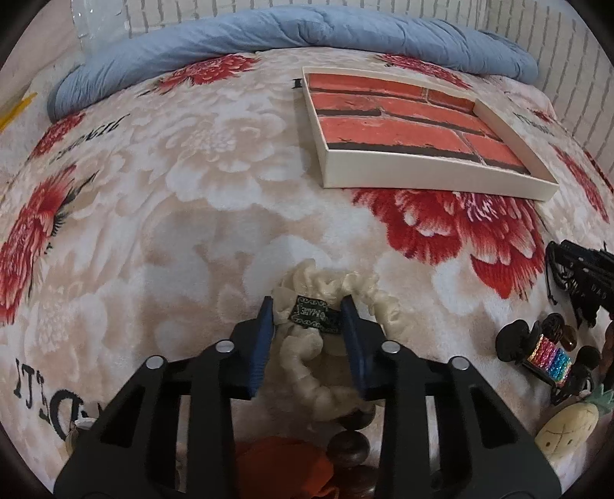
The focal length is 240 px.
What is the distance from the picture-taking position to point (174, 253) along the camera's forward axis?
0.460ft

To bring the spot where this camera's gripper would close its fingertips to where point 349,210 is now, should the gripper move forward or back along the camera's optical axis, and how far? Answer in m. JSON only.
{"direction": "forward", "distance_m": 0.035}

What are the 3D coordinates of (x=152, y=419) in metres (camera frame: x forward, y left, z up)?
(0.040, 0.041, -0.047)

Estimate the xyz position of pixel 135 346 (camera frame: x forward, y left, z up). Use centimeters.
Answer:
(10.5, 10.3, -6.1)

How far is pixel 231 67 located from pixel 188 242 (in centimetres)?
46.9

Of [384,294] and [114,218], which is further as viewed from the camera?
[114,218]

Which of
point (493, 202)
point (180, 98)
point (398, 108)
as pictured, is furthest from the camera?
point (180, 98)

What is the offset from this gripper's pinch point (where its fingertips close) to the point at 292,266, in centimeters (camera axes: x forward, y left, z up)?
(1.0, 0.8, 2.1)

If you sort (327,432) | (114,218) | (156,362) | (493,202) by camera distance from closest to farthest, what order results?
(156,362), (327,432), (114,218), (493,202)

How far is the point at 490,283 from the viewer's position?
0.14 meters

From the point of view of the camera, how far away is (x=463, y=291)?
0.13 m

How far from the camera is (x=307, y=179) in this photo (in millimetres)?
181

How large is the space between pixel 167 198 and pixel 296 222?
109 millimetres

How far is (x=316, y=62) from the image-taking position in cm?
39.3

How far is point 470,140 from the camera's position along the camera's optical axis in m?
0.24

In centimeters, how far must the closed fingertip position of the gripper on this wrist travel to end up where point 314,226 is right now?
5.4

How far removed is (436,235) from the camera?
0.16 m

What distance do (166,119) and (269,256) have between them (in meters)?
0.28

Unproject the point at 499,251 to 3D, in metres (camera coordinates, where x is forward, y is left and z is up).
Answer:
(0.150, -0.161, -0.006)

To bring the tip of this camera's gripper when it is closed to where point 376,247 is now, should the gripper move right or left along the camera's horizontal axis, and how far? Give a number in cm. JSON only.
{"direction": "right", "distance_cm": 4.5}

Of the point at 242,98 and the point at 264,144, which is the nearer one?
the point at 264,144

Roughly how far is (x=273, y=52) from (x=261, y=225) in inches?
22.95

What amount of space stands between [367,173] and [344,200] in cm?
2.6

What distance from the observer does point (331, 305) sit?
113mm

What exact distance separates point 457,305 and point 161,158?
11.35 inches

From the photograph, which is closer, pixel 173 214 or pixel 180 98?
pixel 173 214

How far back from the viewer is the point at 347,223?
0.522 ft
